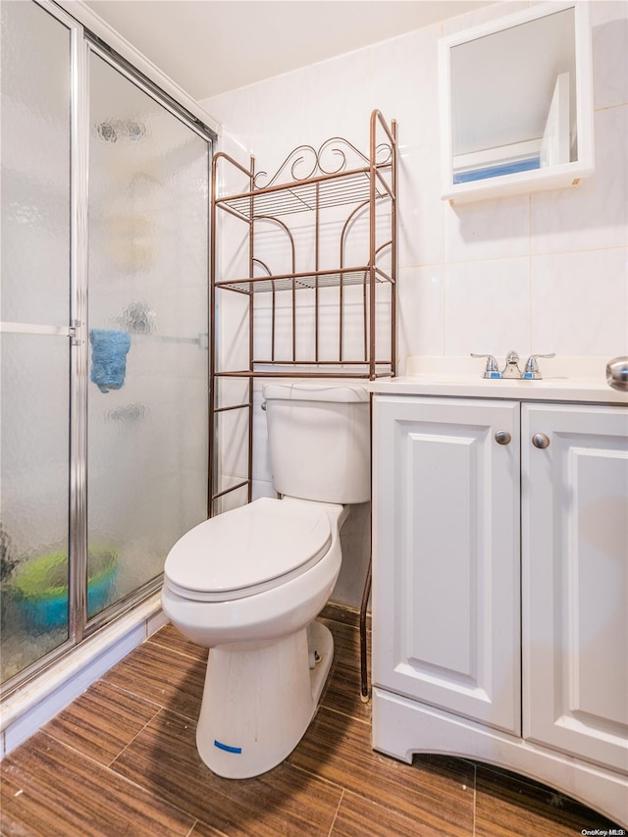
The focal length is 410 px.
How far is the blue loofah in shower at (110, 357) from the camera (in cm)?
124.6
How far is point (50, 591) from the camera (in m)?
1.101
